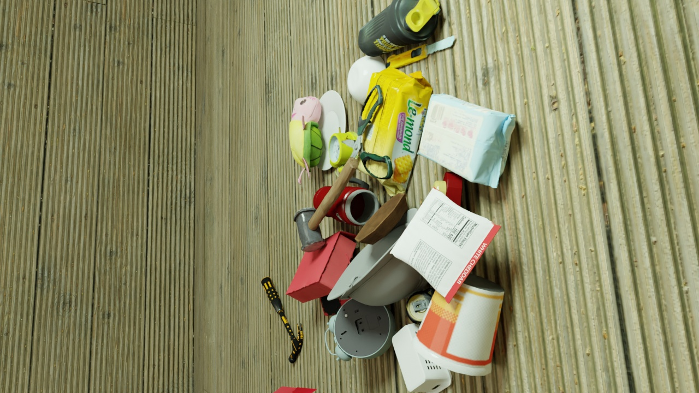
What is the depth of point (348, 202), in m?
1.105
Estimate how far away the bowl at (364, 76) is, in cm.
112.7
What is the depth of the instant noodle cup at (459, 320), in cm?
76.1
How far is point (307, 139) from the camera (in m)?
1.272
